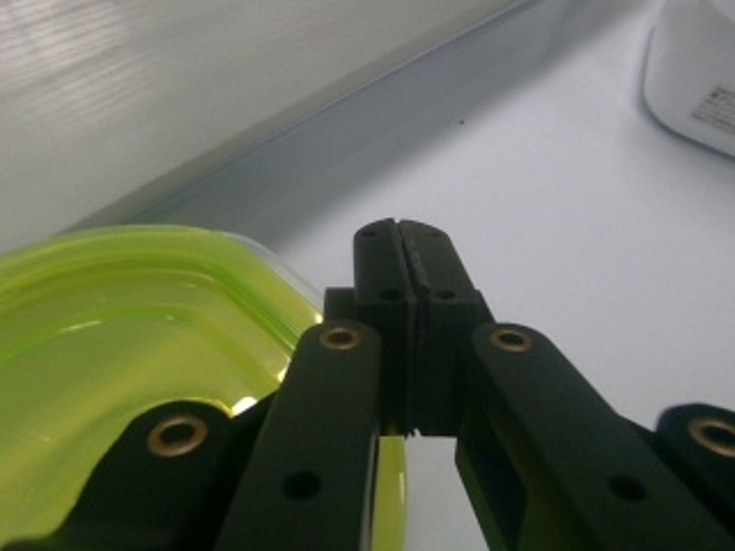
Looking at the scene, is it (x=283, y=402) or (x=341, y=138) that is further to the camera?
(x=341, y=138)

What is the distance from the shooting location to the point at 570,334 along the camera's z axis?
0.181 meters

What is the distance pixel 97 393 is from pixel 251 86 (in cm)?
12.9

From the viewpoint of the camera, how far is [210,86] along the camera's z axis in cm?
19.8

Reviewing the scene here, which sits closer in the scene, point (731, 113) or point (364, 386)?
point (364, 386)

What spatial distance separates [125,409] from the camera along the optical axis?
0.464 ft

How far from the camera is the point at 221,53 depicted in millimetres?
207

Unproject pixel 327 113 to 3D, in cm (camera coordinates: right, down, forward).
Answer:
(-1.8, -7.1, 21.9)

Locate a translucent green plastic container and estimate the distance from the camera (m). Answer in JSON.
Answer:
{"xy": [47, 368], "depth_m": 0.143}

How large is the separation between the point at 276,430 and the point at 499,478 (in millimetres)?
34

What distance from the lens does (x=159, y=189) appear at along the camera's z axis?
17.7 cm

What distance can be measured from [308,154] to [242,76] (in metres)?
0.041

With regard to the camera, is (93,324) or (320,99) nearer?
(93,324)

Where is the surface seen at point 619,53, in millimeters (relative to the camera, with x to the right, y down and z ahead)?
(136, -120, 269)

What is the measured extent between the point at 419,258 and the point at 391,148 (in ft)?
0.399

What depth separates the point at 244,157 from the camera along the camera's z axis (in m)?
0.201

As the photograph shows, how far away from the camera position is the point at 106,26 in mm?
207

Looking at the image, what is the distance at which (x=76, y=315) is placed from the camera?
152mm
